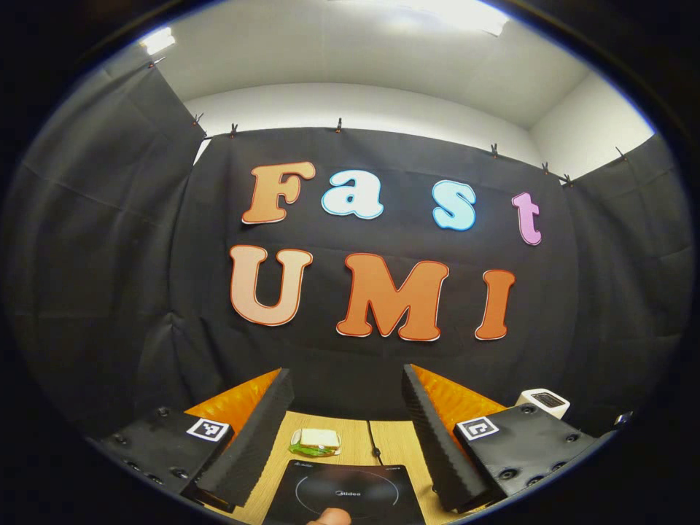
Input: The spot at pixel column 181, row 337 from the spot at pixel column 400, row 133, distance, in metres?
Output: In the real scene, the spot at pixel column 181, row 337 and the spot at pixel column 400, row 133 are separated by 1.407 m, point to point.
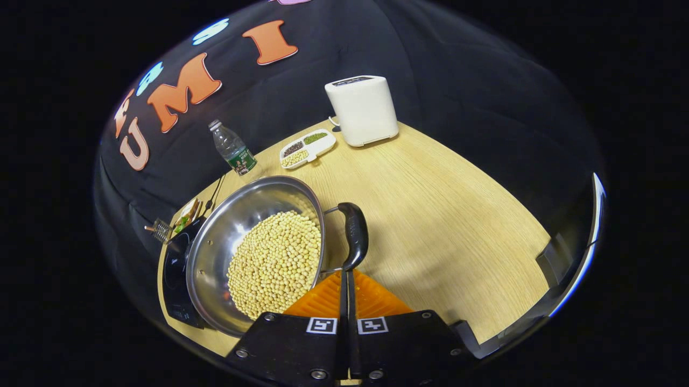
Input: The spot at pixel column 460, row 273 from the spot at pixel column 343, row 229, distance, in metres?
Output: In the real scene, the spot at pixel column 460, row 273 and the spot at pixel column 343, row 229 are separated by 0.166 m, point to point.
